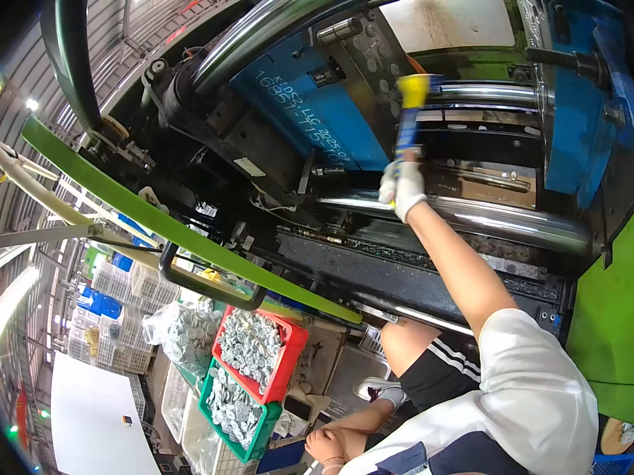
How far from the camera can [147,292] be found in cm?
219.8

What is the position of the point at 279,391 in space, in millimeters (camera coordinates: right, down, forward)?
(-114, 436, 591)

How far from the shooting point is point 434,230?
347 mm

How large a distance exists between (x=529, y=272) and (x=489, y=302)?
19.0cm

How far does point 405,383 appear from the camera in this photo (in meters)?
0.45

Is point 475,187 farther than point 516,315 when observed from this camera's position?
Yes

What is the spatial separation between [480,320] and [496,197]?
0.57 metres

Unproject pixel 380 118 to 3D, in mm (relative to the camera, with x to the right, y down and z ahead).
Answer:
(121, -234, 428)

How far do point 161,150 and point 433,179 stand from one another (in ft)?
3.46

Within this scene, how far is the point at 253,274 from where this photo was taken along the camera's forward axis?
33.7 centimetres

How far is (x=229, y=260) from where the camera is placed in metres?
0.30

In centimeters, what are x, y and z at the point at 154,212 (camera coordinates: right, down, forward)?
(-17.5, -2.7, 21.8)

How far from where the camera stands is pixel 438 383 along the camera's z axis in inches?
15.52

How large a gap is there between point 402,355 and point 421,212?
0.32m

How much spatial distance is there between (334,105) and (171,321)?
90.5cm

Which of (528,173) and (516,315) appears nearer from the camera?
(516,315)

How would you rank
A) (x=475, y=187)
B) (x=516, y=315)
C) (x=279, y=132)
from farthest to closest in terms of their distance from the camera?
(x=475, y=187) > (x=279, y=132) > (x=516, y=315)

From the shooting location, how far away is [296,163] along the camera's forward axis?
1.825 ft

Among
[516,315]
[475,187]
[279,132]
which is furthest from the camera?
[475,187]

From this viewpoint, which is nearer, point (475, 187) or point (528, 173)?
point (528, 173)

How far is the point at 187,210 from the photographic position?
5.057 ft

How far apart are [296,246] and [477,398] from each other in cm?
69.8

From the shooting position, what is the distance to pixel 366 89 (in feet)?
1.25
